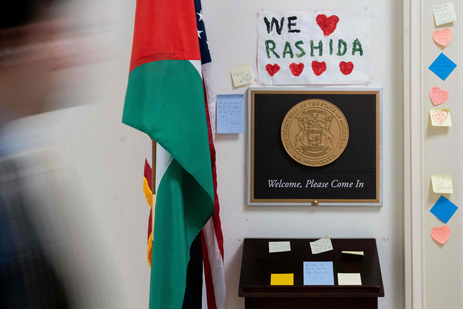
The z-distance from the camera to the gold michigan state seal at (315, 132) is 1.28 metres.
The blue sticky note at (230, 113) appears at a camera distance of 1.29 metres.
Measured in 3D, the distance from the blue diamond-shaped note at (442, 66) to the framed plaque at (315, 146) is 0.55 metres.
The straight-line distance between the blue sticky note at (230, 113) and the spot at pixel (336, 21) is 0.54 metres.
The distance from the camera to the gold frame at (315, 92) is 1.28 metres.
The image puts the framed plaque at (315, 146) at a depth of 1.28 metres.
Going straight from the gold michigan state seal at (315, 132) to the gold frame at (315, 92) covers 0.15 metres.
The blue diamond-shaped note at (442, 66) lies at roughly 1.23 metres from the camera.
